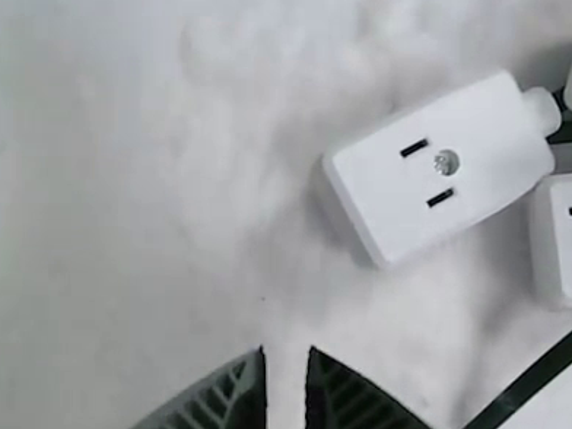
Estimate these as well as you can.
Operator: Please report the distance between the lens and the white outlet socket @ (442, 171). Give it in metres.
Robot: 0.13 metres.
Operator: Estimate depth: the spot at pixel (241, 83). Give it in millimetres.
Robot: 157 millimetres.
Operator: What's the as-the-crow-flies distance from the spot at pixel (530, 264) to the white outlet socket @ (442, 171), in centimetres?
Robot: 4 centimetres.
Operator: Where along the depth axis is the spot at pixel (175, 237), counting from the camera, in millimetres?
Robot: 158 millimetres.
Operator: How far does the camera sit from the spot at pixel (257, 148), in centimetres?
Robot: 16 centimetres.
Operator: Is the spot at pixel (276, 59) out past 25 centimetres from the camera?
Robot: No.
